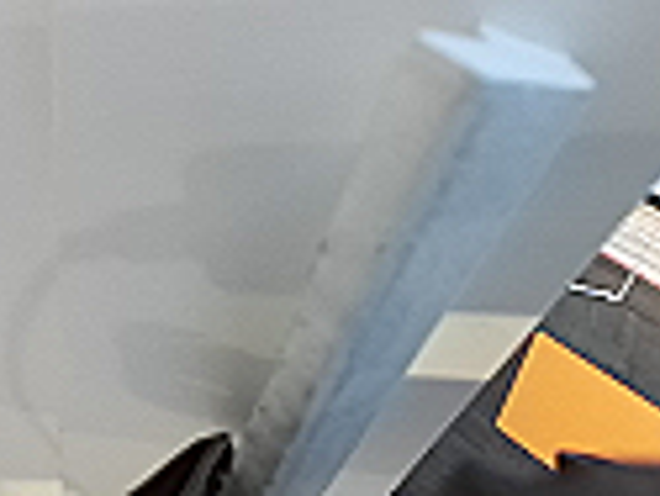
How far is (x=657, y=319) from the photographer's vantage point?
7.844 ft

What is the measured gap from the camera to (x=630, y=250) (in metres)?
2.859

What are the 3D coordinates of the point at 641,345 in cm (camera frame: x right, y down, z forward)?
(138.0, 43.5, 215.3)

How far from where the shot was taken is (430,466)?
4.122 feet

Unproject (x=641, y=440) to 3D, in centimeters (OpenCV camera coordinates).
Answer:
(108.5, 67.4, 168.1)

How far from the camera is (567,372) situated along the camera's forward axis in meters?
1.812

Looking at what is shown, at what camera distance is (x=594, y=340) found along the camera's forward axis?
2041 millimetres

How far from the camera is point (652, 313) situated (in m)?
2.405

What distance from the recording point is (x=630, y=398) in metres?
1.840

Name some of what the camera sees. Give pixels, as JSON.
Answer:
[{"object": "white door handle", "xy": [425, 240]}]

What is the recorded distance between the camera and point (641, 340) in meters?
2.184
